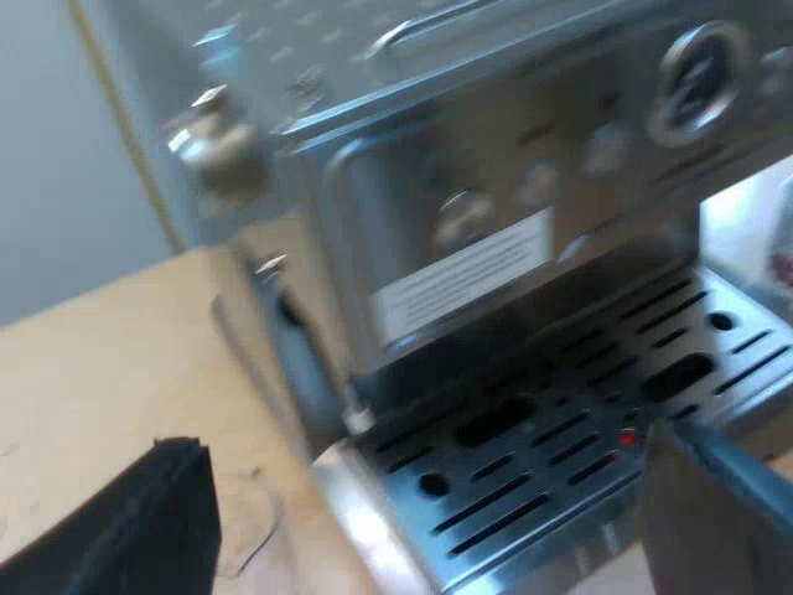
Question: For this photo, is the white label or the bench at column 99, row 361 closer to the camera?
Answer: The white label

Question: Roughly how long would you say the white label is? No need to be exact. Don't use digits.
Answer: Seven centimetres

